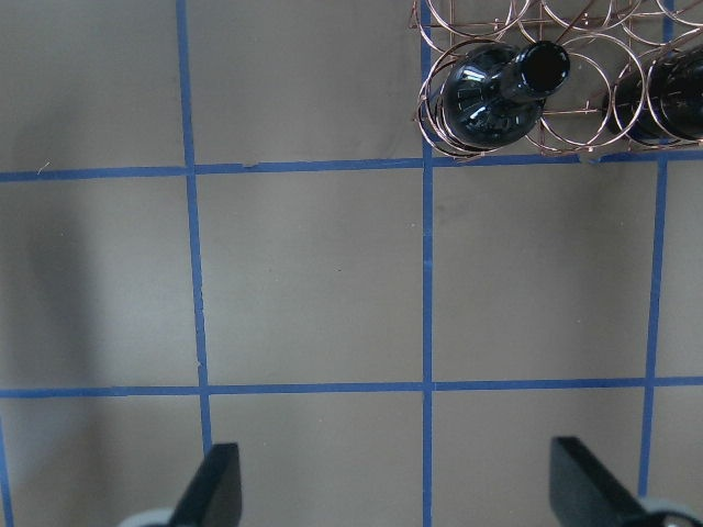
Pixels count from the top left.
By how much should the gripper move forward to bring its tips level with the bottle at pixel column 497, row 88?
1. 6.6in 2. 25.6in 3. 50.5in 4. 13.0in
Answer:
1
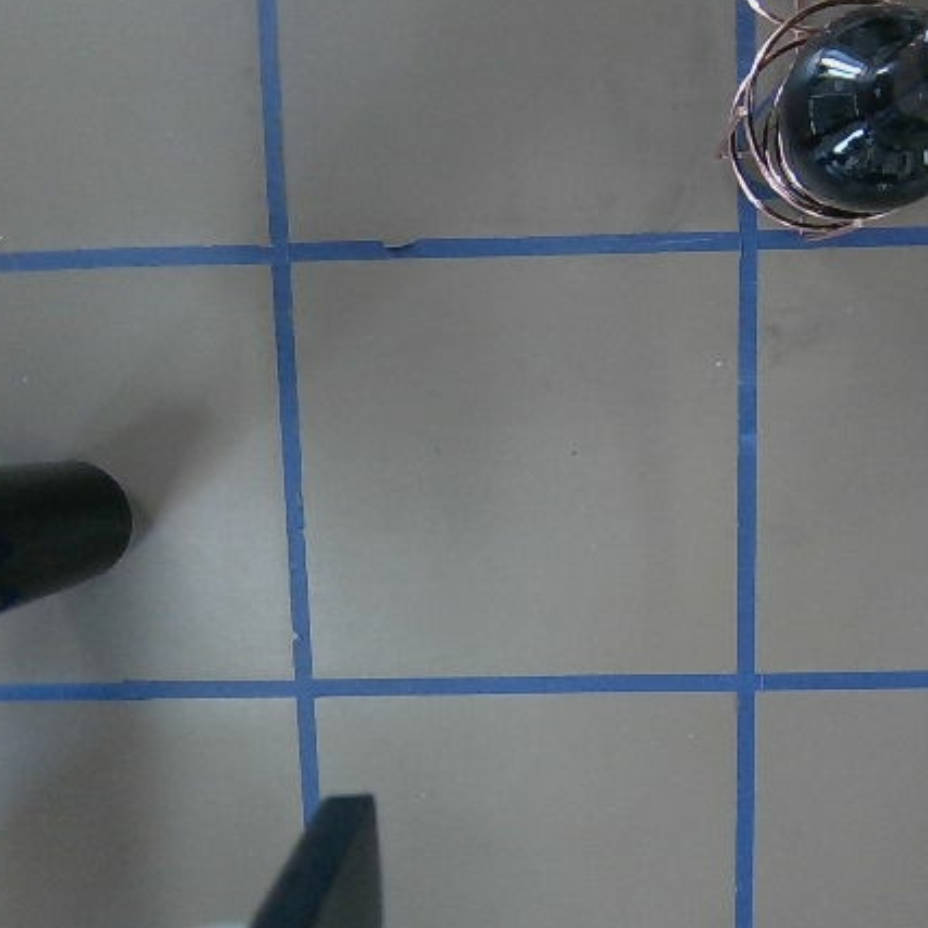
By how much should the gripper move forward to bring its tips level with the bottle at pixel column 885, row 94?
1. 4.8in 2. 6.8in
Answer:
2
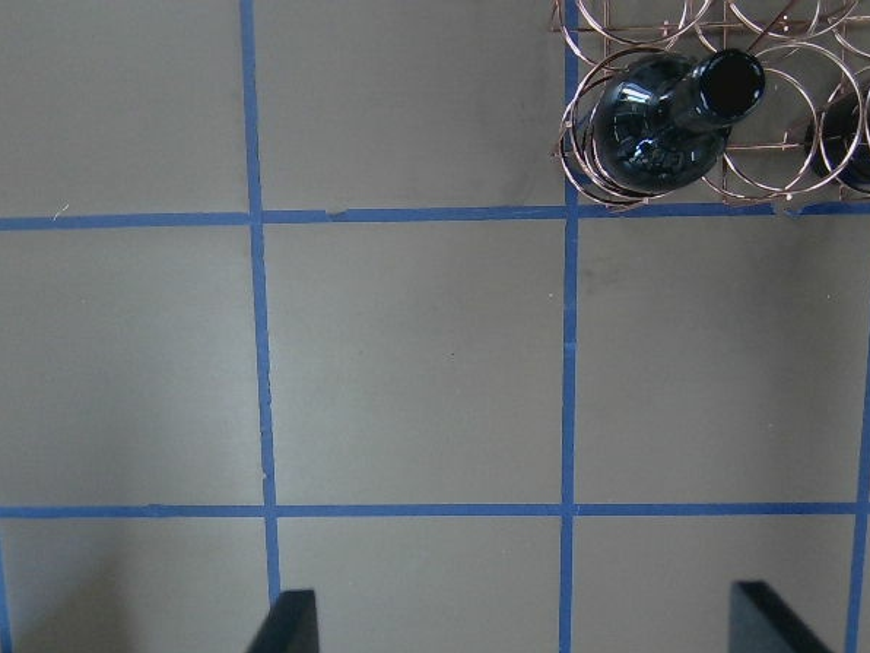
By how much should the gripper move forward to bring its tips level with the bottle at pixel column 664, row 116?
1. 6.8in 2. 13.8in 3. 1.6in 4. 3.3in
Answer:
1
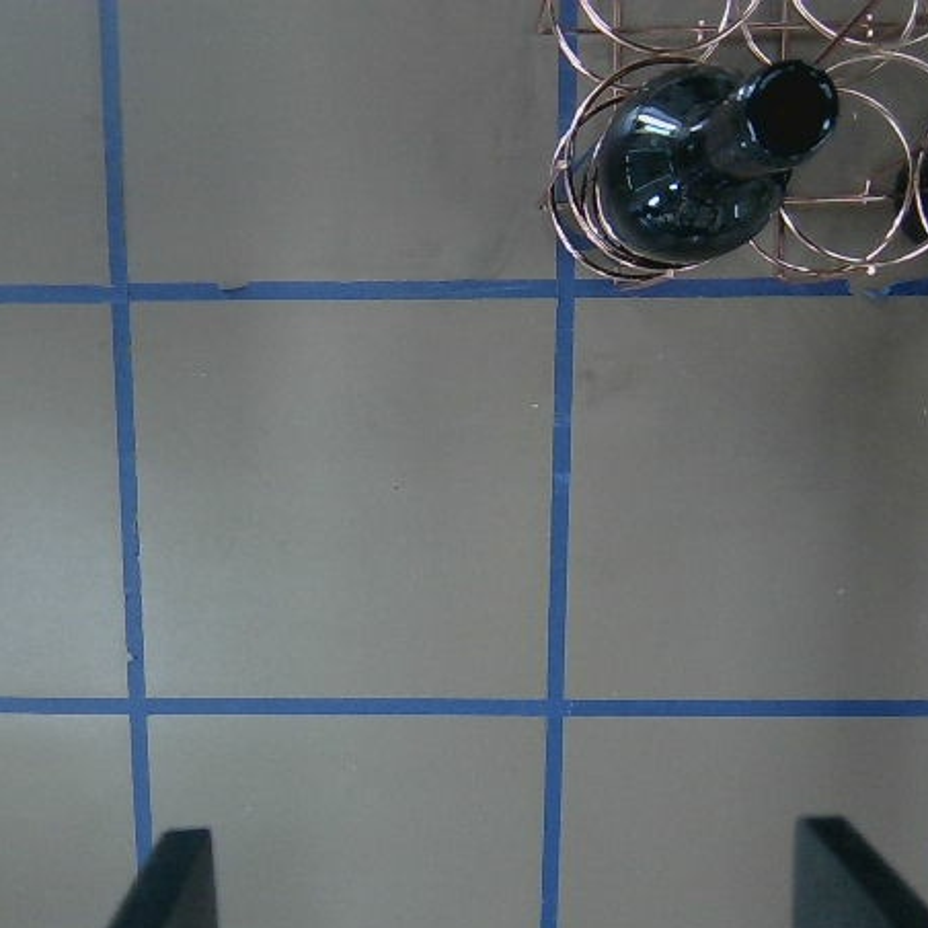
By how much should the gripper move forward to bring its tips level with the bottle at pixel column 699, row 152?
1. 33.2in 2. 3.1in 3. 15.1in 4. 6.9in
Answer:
4
